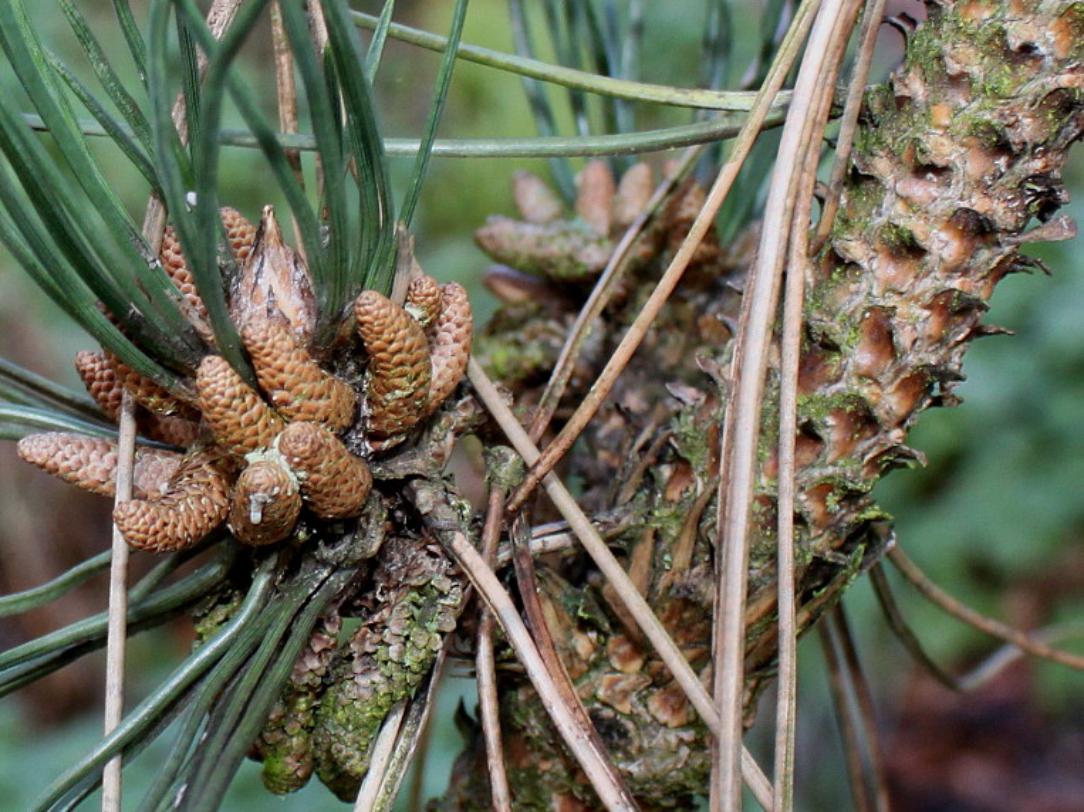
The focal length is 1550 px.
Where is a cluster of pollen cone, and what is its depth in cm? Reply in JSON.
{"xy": [270, 412], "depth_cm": 15.2}
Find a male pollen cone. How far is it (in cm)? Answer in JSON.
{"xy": [392, 365], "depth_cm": 15.3}
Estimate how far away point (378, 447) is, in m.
0.163
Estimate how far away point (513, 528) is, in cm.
17.1
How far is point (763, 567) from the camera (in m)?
0.168
